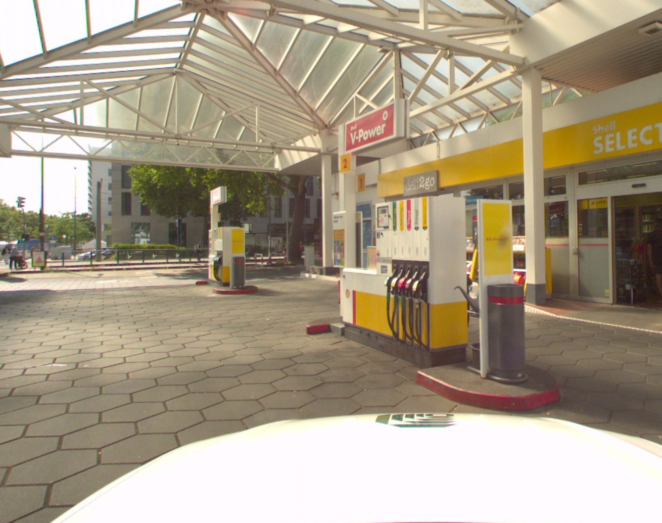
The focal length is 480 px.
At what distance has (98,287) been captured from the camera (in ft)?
60.4

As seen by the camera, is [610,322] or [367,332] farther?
[610,322]

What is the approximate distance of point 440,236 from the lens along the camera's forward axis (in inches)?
209

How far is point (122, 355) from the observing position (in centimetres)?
708

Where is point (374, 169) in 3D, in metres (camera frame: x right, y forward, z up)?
(1.67, 17.17, 3.29)

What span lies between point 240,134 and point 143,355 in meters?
16.6

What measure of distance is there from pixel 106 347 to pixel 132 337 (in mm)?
591

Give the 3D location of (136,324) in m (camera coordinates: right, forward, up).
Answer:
(-3.47, 9.68, -1.12)

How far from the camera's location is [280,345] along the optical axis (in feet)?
23.9

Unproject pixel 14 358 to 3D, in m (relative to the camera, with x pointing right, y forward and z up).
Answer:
(-4.10, 7.28, -1.25)

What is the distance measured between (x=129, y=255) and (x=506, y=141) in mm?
47462

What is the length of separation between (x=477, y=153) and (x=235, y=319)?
7.03 m

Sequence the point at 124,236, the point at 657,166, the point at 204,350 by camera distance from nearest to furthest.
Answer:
the point at 204,350
the point at 657,166
the point at 124,236

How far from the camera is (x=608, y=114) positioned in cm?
840

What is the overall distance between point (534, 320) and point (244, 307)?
6.31 metres

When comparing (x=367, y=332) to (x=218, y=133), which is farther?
(x=218, y=133)

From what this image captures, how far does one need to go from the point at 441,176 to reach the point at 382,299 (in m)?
7.86

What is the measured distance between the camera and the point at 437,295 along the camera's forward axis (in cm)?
537

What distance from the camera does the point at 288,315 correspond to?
998cm

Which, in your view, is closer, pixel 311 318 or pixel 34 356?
pixel 34 356

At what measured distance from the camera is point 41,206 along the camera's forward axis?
30564mm

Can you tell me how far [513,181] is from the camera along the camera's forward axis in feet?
36.2

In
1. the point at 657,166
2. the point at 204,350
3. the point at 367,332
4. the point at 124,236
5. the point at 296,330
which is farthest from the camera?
the point at 124,236
